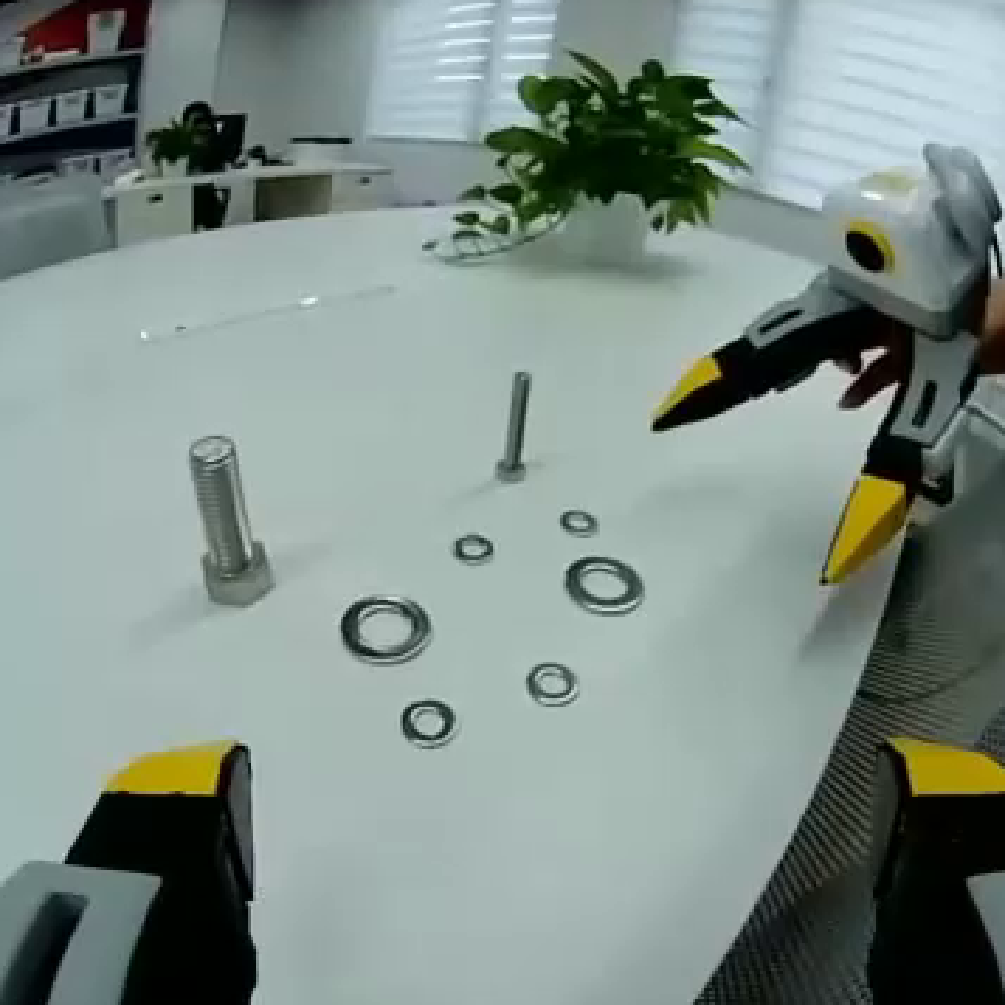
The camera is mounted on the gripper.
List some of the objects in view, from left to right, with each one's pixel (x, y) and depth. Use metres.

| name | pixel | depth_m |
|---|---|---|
| large silver bolt | [235, 564] | 0.213 |
| large silver bolt | [510, 468] | 0.329 |
| metal washer | [550, 685] | 0.214 |
| green potted plant | [601, 161] | 0.783 |

